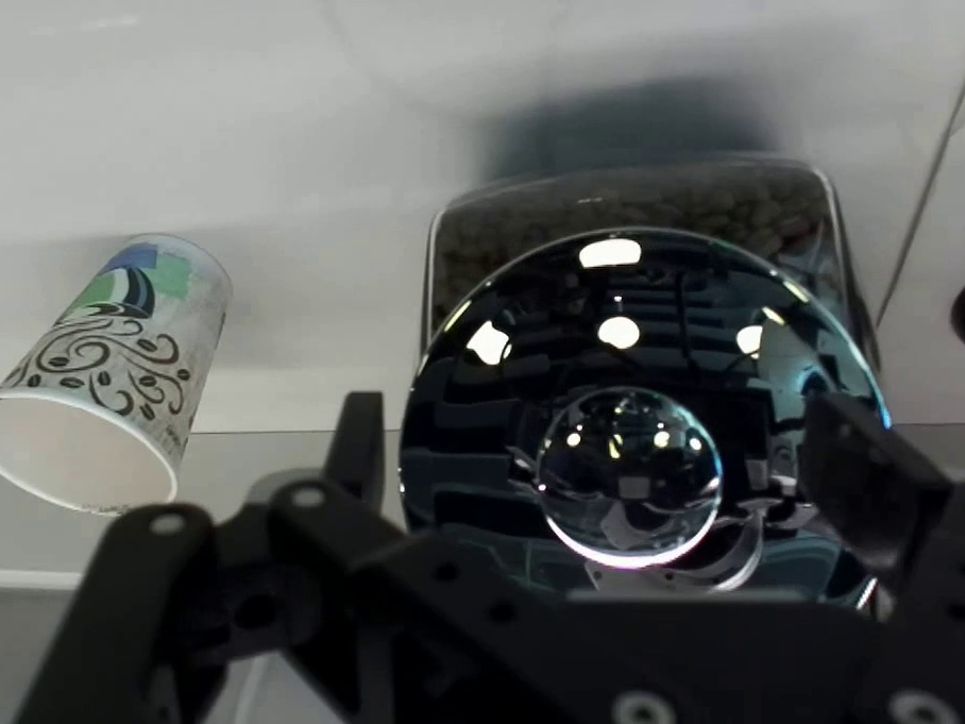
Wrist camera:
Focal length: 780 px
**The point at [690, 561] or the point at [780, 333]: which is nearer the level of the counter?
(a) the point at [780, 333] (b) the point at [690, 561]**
a

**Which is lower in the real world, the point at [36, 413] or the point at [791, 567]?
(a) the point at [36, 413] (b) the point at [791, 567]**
a

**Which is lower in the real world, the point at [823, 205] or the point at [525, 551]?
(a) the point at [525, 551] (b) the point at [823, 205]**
b

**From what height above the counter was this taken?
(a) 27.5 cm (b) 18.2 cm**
a

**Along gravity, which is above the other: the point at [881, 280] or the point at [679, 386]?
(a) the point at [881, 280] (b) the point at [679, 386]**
b

